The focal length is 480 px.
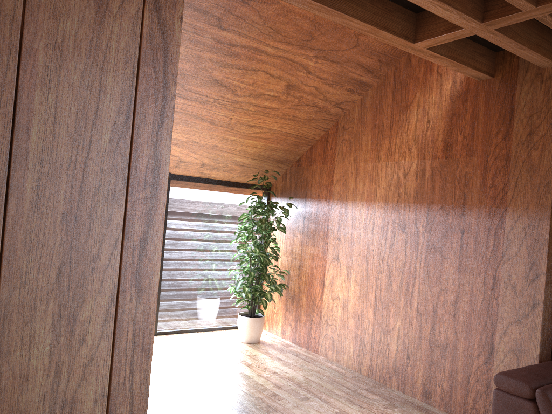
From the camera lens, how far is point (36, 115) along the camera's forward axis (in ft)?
3.99

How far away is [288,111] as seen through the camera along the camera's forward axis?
4140 mm

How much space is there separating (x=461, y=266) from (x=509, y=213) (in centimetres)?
49

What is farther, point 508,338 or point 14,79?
point 508,338

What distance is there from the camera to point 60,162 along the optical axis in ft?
4.12

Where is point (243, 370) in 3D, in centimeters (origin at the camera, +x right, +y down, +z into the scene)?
(-32, 128, 379)

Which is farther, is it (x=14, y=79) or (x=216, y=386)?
(x=216, y=386)

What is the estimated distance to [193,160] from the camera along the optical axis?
448 cm

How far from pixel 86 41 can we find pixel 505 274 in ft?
8.98

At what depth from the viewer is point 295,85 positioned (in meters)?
3.86

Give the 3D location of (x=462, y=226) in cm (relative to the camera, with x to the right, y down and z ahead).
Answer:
(123, 11, 329)

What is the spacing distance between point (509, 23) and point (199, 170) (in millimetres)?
3054

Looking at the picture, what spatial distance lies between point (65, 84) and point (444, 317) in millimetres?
2912

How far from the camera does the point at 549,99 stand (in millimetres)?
2885

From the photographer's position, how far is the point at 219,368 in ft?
12.4

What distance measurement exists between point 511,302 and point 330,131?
7.34ft

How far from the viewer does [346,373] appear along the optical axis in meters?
3.95

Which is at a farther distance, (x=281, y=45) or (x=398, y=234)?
(x=398, y=234)

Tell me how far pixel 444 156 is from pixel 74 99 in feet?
9.14

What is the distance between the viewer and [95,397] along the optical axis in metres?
1.33

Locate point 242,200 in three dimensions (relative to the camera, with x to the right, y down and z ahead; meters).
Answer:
(-0.44, -0.10, 5.09)

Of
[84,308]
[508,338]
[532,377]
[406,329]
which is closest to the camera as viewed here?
[84,308]

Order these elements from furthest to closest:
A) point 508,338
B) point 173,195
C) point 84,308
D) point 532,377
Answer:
point 173,195 → point 508,338 → point 532,377 → point 84,308
